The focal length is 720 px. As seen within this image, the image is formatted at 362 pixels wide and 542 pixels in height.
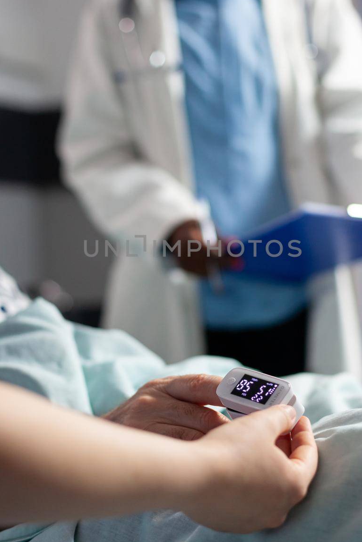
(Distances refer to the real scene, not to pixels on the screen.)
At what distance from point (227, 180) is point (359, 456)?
85cm

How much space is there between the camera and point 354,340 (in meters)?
1.21

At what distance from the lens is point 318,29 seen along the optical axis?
123 cm

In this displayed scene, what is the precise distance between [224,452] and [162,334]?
0.88 meters

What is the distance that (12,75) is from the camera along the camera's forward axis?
211cm

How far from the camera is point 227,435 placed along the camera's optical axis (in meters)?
0.35

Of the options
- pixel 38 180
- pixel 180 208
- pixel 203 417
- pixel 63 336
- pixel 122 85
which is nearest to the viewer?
pixel 203 417

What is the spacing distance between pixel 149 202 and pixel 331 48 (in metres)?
0.43

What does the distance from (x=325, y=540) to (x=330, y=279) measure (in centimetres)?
83

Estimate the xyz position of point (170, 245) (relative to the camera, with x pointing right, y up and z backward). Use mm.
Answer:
(-16, 38, -1061)

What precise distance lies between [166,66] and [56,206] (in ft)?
3.48

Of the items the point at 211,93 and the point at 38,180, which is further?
the point at 38,180

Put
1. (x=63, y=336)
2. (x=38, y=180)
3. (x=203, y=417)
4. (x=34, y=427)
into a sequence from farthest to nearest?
1. (x=38, y=180)
2. (x=63, y=336)
3. (x=203, y=417)
4. (x=34, y=427)

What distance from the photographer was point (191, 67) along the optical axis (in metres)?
1.23

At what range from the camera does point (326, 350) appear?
117 cm

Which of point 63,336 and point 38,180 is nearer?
point 63,336

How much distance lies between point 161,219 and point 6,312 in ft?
1.14

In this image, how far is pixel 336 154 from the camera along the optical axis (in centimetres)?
121

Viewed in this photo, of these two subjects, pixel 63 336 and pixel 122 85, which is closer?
pixel 63 336

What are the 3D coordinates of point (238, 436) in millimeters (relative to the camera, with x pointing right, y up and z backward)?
(28, -80, -351)

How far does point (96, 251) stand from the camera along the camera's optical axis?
1802 mm

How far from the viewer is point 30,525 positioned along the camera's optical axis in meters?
0.50

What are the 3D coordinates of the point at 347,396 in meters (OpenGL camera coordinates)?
(0.14, -0.11, -0.61)
